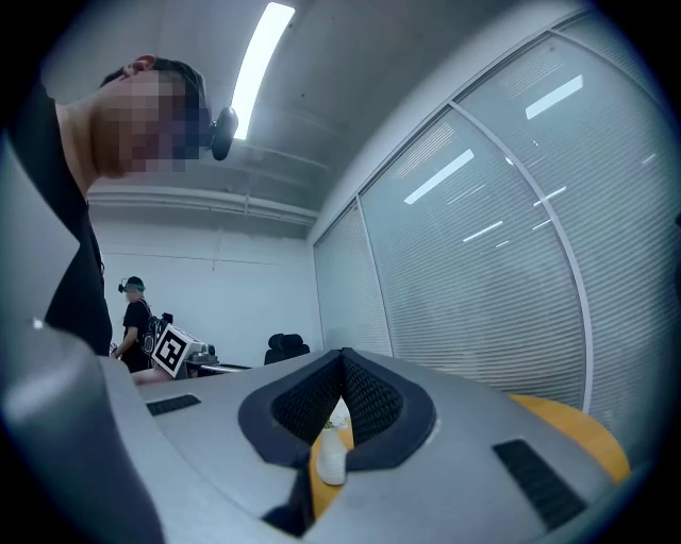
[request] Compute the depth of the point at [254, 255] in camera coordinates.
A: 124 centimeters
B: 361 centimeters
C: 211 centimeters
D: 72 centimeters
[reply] C: 211 centimeters
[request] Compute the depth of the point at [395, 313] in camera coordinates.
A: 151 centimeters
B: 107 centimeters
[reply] B: 107 centimeters
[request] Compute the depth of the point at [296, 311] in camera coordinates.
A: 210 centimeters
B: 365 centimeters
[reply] A: 210 centimeters
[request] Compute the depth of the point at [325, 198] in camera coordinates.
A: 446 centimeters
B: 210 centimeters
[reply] B: 210 centimeters
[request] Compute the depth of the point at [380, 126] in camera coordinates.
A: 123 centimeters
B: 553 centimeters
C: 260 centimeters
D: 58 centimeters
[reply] A: 123 centimeters
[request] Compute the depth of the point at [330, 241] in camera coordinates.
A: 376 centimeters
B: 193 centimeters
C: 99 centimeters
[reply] B: 193 centimeters
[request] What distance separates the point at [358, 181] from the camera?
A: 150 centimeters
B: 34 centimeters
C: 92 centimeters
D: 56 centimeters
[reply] A: 150 centimeters
